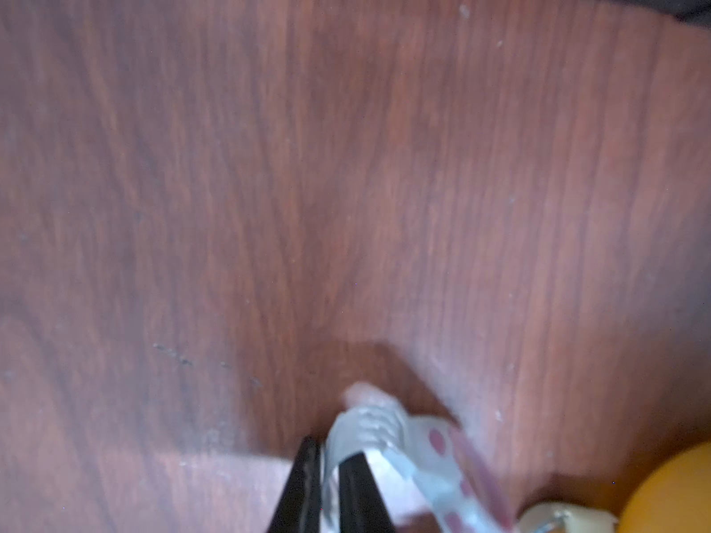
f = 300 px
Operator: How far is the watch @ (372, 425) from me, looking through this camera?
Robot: 0.088 m
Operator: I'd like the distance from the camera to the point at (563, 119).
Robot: 0.089 m
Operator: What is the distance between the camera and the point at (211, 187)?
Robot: 0.080 m
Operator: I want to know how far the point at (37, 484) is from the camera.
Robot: 0.090 m
